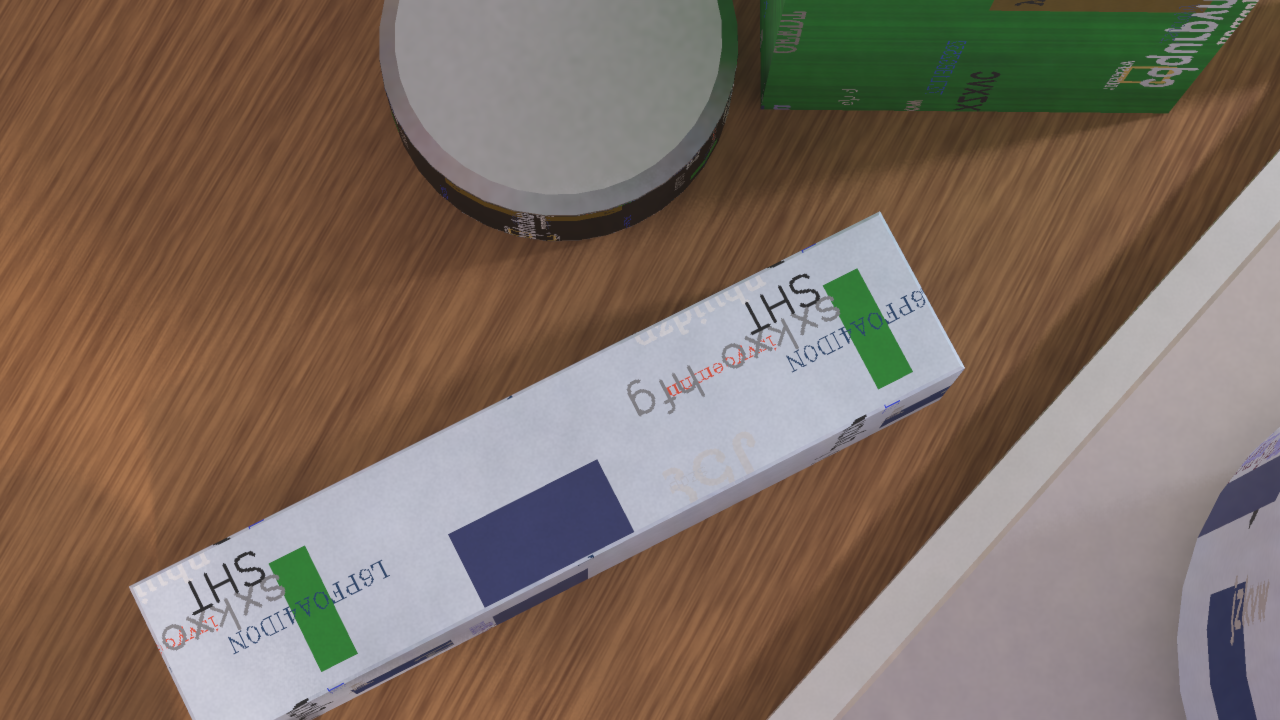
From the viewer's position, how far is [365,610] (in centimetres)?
56.0

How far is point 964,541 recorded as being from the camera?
594 mm

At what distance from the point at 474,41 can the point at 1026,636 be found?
324 millimetres

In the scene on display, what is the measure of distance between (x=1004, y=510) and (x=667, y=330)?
0.304 ft

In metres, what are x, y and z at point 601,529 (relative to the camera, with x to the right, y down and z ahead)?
(-0.009, 0.038, 0.564)

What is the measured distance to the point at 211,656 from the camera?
558 millimetres

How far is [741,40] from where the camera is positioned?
0.632 meters

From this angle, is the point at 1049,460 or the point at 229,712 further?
the point at 1049,460

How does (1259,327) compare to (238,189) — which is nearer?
(1259,327)

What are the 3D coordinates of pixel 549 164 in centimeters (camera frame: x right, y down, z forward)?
(-2.1, -4.5, 59.0)

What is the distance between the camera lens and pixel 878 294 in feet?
1.886

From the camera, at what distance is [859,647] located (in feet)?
1.932

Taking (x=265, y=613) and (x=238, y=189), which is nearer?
(x=265, y=613)

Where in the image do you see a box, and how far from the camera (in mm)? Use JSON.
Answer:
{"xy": [552, 484], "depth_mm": 566}

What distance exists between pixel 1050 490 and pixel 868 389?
10.53 inches

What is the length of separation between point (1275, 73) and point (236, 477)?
10.85 inches

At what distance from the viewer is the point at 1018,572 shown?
302 mm

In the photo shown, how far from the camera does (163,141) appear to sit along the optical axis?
62.5 centimetres
